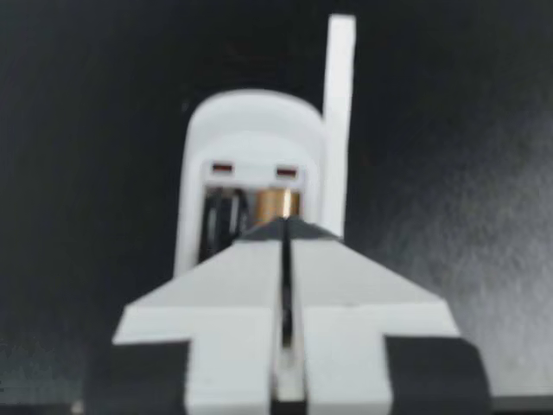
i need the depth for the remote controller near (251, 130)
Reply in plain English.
Somewhere near 17.8 centimetres.
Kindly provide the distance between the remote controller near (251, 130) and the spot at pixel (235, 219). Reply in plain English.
I'd say 2.9 centimetres.
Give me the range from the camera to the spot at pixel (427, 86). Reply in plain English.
Depth: 20.9 centimetres.
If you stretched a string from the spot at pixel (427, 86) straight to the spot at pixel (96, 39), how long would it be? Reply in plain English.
About 12.6 centimetres, straight-line.
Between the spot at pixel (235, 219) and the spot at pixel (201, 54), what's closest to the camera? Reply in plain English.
The spot at pixel (235, 219), it seems.
